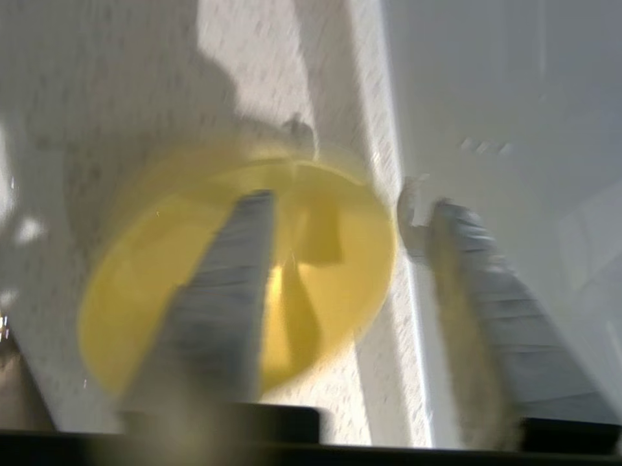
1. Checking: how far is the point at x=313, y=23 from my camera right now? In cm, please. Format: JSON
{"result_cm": 19.4}
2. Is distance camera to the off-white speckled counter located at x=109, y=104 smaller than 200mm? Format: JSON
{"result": true}
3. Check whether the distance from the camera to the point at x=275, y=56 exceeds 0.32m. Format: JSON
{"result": false}
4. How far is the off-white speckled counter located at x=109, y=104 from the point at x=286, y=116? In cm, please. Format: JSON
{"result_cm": 8.1}
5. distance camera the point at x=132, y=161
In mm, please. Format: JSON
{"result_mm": 182}
